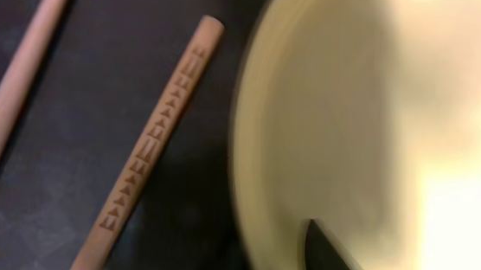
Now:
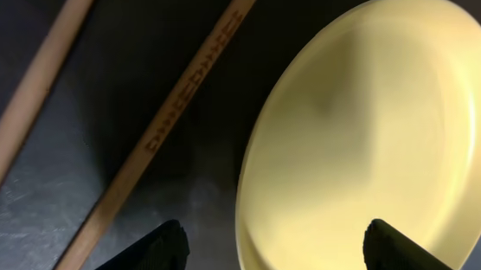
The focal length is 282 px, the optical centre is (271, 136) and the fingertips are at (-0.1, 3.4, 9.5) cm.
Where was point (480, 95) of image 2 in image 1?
out of view
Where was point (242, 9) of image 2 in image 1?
[203, 42]
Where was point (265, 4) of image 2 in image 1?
[240, 30]
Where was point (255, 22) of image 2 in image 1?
[225, 54]
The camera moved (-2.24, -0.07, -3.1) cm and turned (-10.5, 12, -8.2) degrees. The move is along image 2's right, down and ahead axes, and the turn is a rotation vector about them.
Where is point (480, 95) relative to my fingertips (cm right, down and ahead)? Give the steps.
In image 1: out of view, so can't triangulate
Depth ≈ 17.2 cm
Right of the camera ≈ 12.9 cm
Down from the camera ≈ -2.5 cm
Offset = (right, down, depth) − fingertips = (12.9, -2.5, 17.2) − (-0.1, 3.4, 9.5) = (13.0, -5.9, 7.7) cm
Between the fingers? no
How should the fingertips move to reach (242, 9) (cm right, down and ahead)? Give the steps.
In image 1: (203, 42)
Lens distortion: small
Without the rotation = (203, 42) rotated by (10.5, -12, 8.2) degrees = (148, -45)
Parallax in x = 148 − 242 = -94 px
Pixels from centre = 148 − 271 = -123 px
Depth = (focal length × move right − pixels from centre × move ahead) ÷ parallax = (282 × (-2.24) − (-123) × (-3.1)) ÷ (-94) = (-631.68 − 381.3) ÷ (-94) = -1012.98 ÷ (-94) = 10.8 cm
Right of the camera = (x − centre x) × depth ÷ focal length = (242 − 271) × 10.8 ÷ 282 = -1.1 cm
Down from the camera = (y − centre y) × depth ÷ focal length = (9 − 136) × 10.8 ÷ 282 = -4.9 cm
Offset = (right, down, depth) − fingertips = (-1.1, -4.9, 10.8) − (-0.1, 3.4, 9.5) = (-1.0, -8.3, 1.3) cm
Between the fingers? no
